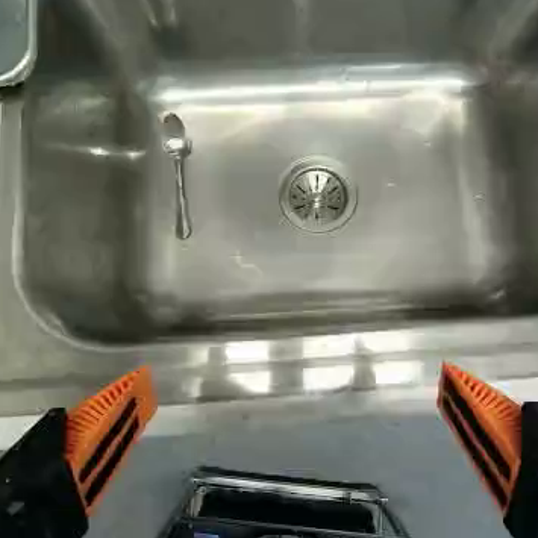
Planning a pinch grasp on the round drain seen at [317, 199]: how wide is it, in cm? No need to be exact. 11 centimetres
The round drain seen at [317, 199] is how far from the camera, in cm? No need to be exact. 52 centimetres
